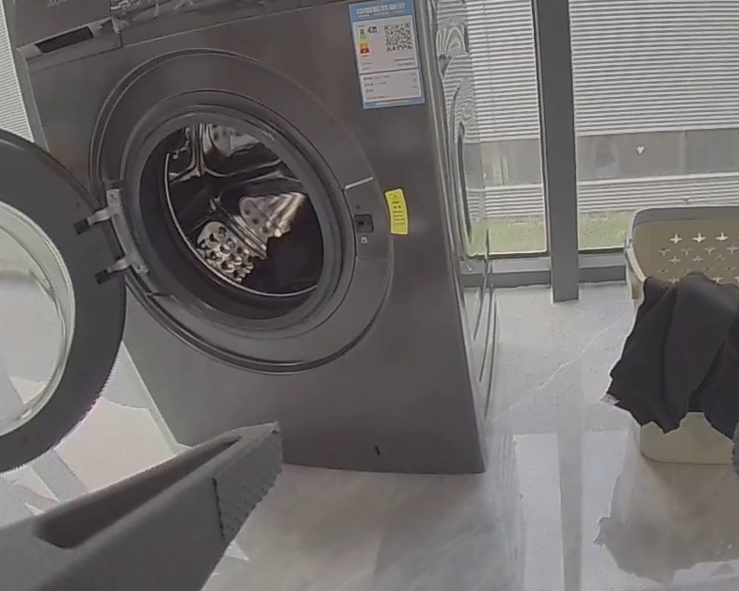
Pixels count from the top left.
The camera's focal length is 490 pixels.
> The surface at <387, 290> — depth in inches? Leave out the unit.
24.6
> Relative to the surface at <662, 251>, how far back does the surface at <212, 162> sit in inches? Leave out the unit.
9.6
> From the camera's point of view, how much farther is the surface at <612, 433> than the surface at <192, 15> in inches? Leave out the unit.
11.3
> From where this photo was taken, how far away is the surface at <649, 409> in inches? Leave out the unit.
23.6
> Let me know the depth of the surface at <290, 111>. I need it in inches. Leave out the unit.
21.1
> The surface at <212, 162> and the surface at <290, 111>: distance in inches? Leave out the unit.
19.6
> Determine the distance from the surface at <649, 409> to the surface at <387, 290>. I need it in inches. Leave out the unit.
15.3
